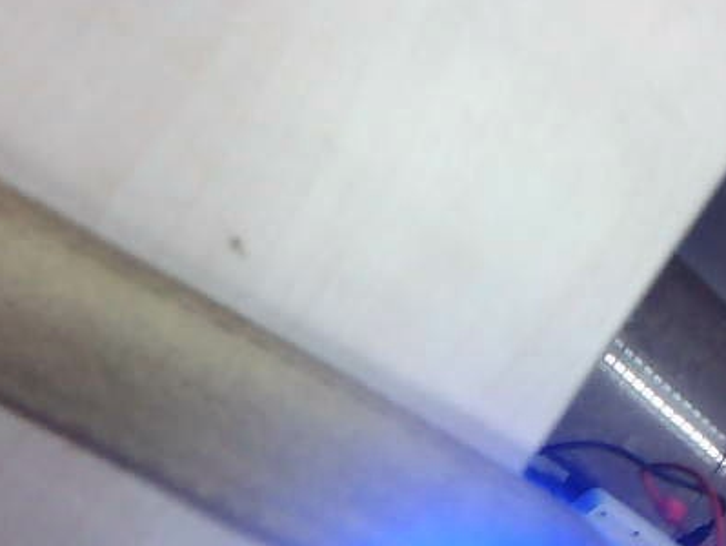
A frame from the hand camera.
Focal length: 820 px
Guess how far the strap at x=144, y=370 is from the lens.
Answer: 12.0 centimetres
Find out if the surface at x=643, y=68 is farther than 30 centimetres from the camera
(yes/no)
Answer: no
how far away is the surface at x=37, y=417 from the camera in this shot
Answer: 12.1 centimetres
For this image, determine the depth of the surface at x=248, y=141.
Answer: 12.8 centimetres
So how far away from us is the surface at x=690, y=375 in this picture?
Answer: 108.0 centimetres
